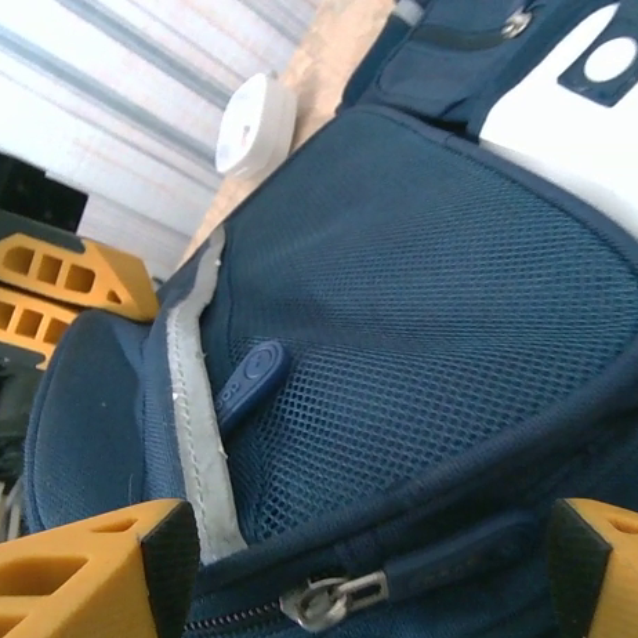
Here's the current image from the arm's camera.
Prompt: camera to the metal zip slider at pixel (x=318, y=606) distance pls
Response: It's 101 mm away.

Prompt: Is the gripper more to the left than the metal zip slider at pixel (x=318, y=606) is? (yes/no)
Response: No.

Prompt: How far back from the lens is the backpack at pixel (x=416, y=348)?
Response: Roughly 127 mm from the viewpoint.

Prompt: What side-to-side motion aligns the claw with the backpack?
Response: That's 9 mm to the right.

